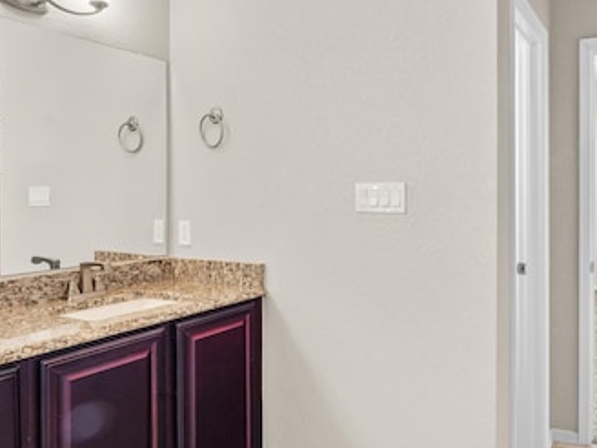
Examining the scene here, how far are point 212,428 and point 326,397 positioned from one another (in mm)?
460

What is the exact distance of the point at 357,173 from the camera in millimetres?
2203

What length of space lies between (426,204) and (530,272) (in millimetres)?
1046

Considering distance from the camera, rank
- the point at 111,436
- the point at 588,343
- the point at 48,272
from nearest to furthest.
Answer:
1. the point at 111,436
2. the point at 48,272
3. the point at 588,343

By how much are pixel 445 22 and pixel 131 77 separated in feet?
4.78

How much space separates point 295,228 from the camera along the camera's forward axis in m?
2.38

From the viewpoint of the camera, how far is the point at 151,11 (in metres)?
2.71

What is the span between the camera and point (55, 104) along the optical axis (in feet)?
7.86

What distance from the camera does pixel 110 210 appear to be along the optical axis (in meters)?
2.61

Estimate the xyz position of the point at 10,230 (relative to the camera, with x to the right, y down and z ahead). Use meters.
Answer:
(-1.06, 0.02, 2.26)

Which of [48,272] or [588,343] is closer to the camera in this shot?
[48,272]

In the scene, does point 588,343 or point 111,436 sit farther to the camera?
point 588,343

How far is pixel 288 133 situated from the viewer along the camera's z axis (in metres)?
2.39

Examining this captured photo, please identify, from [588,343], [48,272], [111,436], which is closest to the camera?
[111,436]

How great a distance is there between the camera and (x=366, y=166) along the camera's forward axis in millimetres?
2178

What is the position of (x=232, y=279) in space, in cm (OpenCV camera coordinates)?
(-28, 24, 256)

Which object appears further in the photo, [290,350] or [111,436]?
[290,350]

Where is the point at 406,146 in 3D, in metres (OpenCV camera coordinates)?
(0.41, -0.29, 2.07)

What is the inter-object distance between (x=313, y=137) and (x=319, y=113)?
0.33 ft

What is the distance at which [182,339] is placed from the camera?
83.9 inches

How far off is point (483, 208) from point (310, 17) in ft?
3.54

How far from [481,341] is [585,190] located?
1.34 m

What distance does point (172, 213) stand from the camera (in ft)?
9.13
